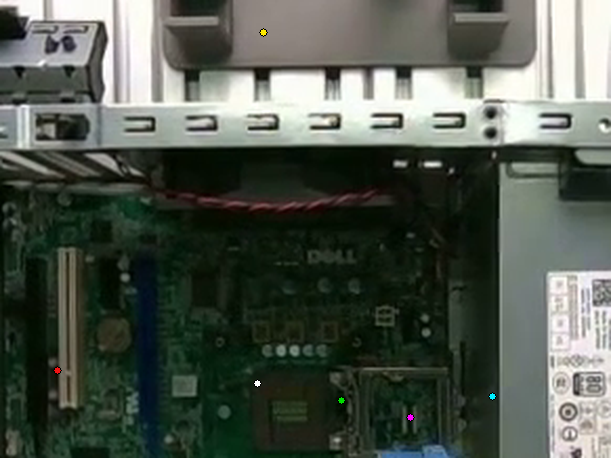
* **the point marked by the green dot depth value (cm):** 44
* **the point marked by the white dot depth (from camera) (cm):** 45
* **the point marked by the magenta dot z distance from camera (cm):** 44
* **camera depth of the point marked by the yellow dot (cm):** 48
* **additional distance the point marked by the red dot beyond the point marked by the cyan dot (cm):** 14
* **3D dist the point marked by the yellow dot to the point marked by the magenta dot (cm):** 23
